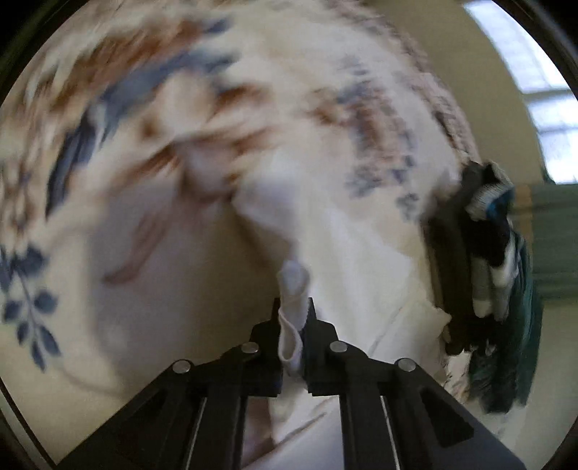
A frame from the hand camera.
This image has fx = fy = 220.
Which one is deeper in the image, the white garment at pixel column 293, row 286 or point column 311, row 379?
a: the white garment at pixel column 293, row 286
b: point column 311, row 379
a
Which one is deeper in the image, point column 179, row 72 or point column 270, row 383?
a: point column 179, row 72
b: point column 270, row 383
a
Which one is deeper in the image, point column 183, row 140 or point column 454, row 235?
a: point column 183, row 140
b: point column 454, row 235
b
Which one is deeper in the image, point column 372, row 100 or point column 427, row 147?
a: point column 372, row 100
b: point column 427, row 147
b
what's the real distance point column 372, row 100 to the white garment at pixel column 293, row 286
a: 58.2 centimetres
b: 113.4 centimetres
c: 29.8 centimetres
c
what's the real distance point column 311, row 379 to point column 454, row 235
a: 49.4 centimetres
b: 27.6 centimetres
b
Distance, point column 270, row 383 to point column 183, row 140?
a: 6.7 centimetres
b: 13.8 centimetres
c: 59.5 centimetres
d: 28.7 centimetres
b
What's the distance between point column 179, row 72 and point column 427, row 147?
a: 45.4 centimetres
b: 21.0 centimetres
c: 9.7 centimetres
a
